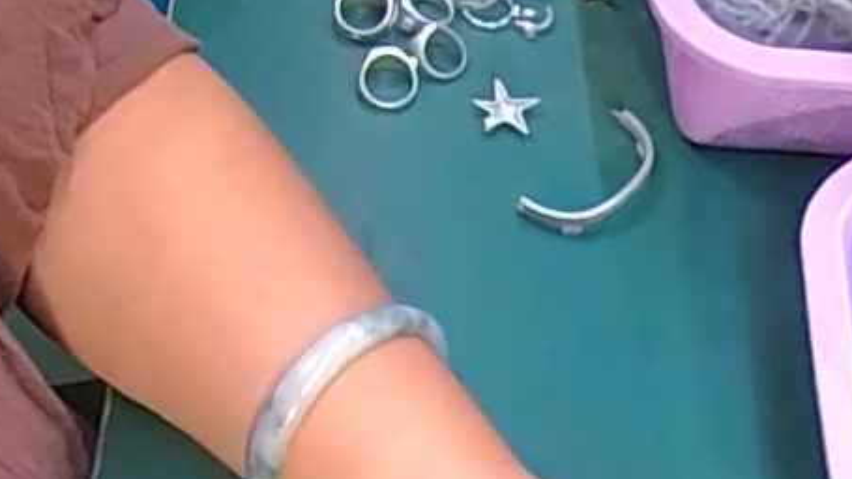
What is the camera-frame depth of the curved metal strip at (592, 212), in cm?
39.0
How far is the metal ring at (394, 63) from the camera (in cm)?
41.7
